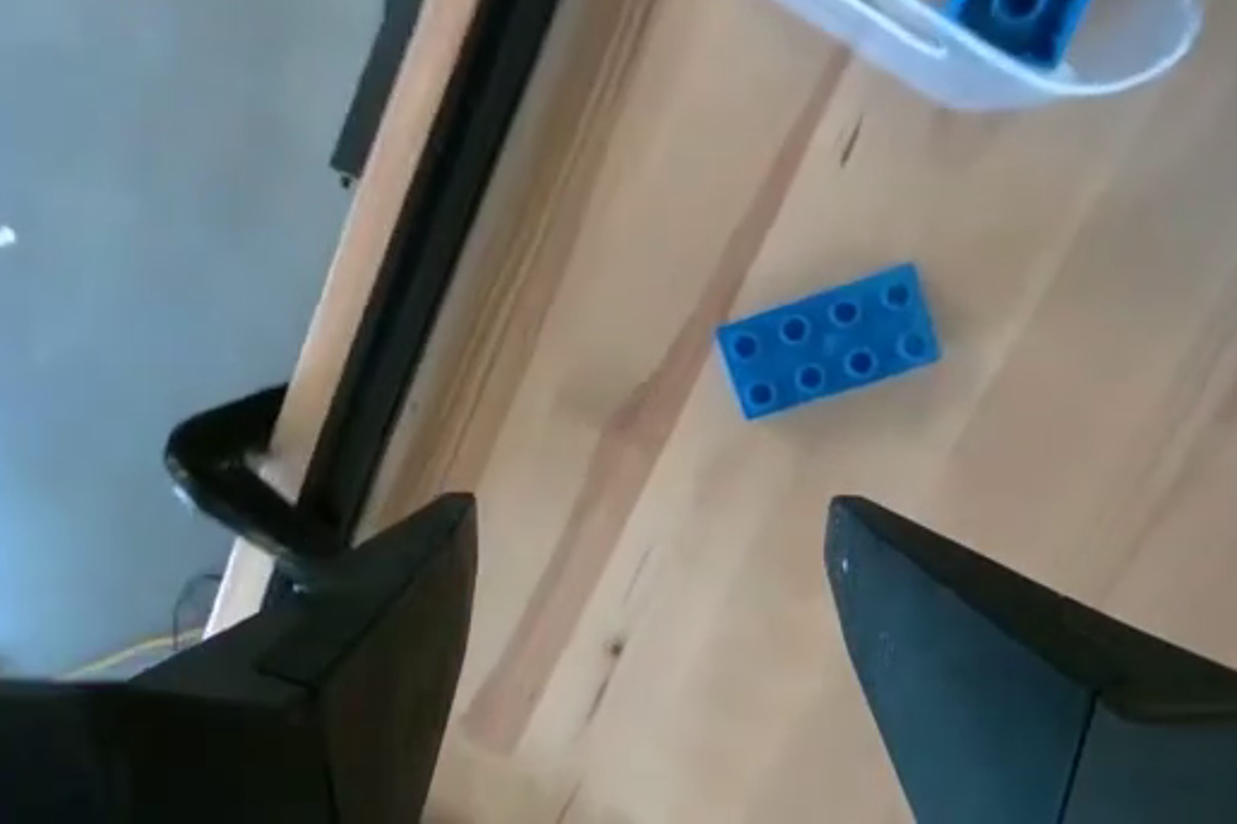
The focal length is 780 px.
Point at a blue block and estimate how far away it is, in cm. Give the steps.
Pixel: (844, 339)
Endpoints: (729, 376), (925, 311)
Size in the image = sqrt((925 - 729)**2 + (376 - 311)**2) = 206 px
Physical size ~ 6.3 cm
Depth = focal length * physical size / size in the image = 780 * 6.3 / 206 = 23.9 cm
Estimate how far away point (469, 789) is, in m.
0.321
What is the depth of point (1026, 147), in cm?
24.2
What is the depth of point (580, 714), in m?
0.305
